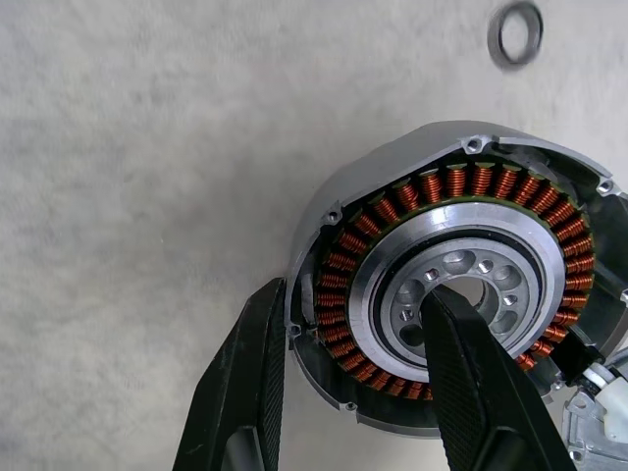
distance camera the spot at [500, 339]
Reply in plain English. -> The image puts the spot at [500, 339] at a depth of 10 cm.
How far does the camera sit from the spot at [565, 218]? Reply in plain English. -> The spot at [565, 218] appears at a camera distance of 9 cm.
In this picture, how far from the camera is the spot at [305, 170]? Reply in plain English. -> In camera coordinates, the spot at [305, 170] has a depth of 12 cm.
